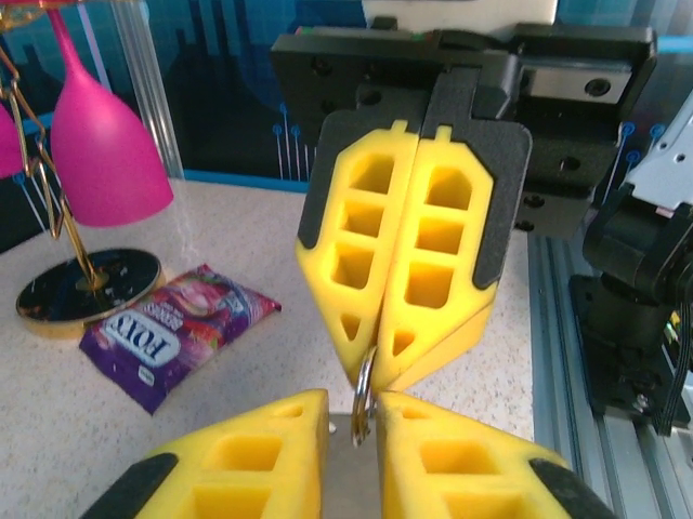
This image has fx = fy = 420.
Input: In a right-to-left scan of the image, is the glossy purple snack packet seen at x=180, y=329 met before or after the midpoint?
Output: after
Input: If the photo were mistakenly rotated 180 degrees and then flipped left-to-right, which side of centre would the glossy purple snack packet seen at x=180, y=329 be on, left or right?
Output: left
